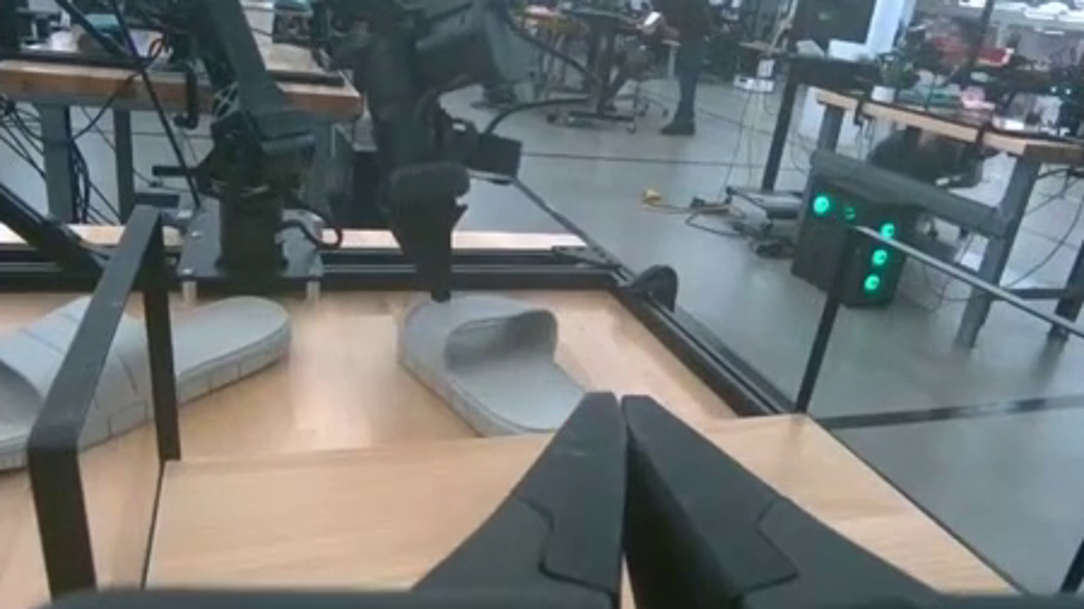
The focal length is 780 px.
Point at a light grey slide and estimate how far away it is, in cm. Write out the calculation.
Pixel: (480, 338)
Opposite edges: (411, 371), (553, 360)
Size in the image = sqrt((553 - 411)^2 + (371 - 360)^2) = 142 px
Real size: about 11.1 cm
Distance = focal length * real size / size in the image = 780 * 11.1 / 142 = 61.0 cm
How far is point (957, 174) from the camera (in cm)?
325.2
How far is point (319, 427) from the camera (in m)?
0.517
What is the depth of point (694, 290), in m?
3.141
